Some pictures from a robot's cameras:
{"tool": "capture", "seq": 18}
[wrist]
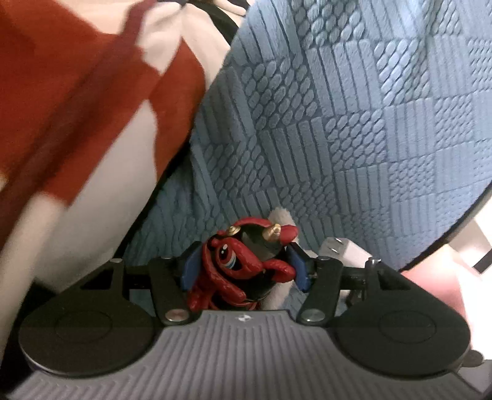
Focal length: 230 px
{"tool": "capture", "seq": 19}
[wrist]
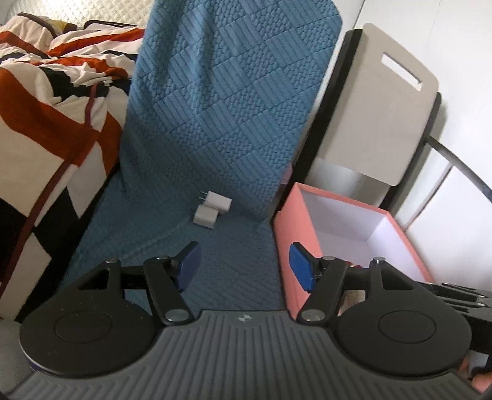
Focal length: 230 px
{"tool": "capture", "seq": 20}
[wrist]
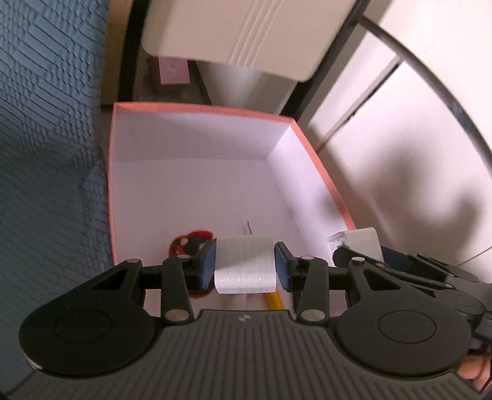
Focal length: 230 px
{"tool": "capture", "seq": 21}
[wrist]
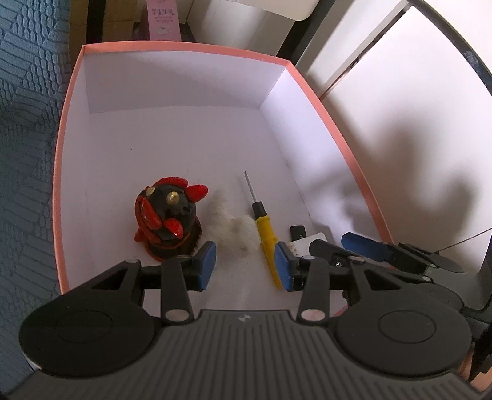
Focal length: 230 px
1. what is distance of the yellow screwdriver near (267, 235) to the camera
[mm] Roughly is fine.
275
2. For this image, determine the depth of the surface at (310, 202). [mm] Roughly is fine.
337
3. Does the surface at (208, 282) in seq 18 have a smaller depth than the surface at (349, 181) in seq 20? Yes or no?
yes
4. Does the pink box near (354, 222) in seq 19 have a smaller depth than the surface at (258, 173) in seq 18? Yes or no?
no
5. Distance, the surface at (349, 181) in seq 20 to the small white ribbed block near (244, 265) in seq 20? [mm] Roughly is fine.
392
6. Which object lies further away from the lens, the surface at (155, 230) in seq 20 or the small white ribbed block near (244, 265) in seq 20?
surface at (155, 230) in seq 20
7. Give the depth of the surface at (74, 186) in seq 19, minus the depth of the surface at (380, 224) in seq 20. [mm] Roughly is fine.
-115
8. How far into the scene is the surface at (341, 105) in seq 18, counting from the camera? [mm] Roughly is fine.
177
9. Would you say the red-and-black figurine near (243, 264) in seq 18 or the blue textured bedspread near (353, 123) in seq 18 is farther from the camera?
blue textured bedspread
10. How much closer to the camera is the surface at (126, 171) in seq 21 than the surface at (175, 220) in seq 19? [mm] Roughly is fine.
203
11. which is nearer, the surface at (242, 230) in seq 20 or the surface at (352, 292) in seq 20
surface at (352, 292) in seq 20
